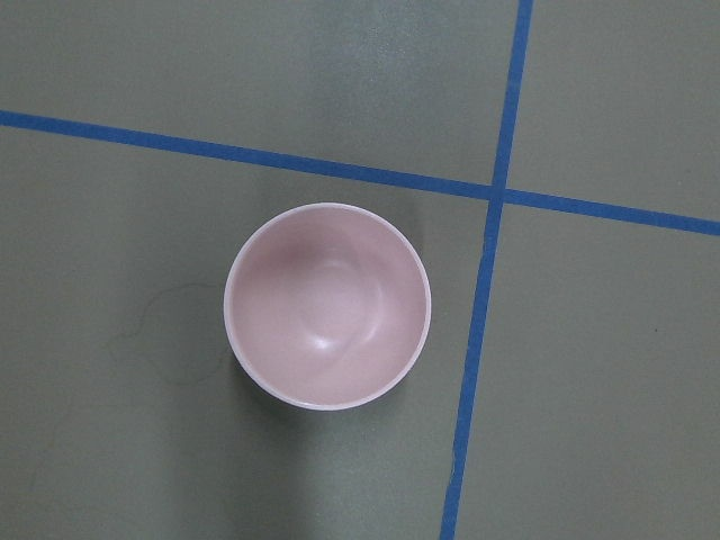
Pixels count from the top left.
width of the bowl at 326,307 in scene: 4.8 inches
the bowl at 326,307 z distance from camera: 14.2 inches
